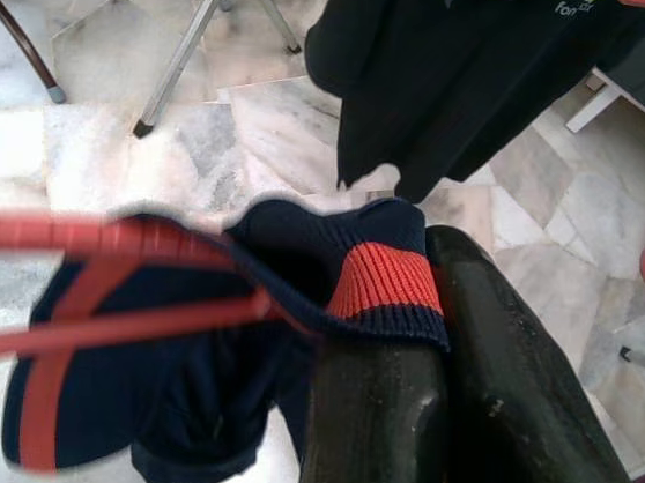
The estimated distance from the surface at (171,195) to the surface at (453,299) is 875 millimetres.
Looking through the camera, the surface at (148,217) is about 125 millimetres away.
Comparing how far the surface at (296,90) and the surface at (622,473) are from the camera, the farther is the surface at (296,90).
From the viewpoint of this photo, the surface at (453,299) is 65 millimetres away.
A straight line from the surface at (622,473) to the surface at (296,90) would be 1080 millimetres long.
